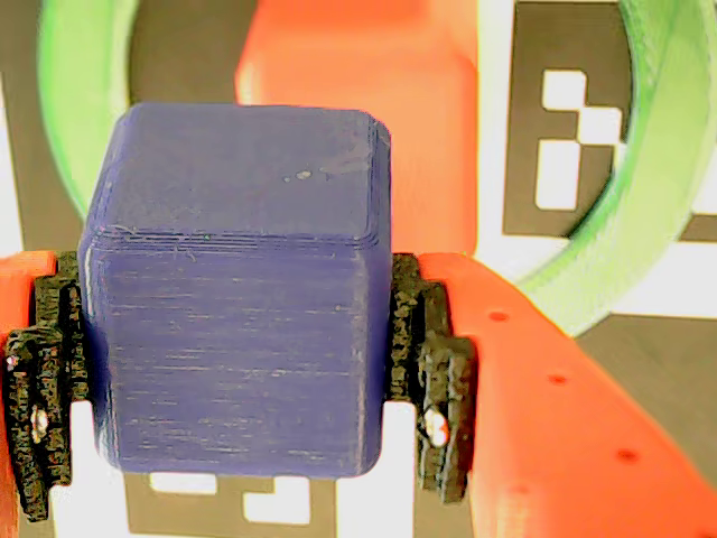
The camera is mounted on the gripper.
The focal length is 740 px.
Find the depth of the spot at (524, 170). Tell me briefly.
Estimated at 0.094 m.

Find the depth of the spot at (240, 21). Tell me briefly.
Estimated at 0.089 m.

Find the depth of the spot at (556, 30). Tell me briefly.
Estimated at 0.087 m.

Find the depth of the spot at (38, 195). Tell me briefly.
Estimated at 0.100 m.

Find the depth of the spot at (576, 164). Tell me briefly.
Estimated at 0.094 m.

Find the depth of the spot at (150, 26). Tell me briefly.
Estimated at 0.090 m.

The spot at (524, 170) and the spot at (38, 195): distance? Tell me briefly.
Somewhere around 0.067 m.

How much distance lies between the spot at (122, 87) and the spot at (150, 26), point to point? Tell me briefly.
Straight line: 0.009 m.

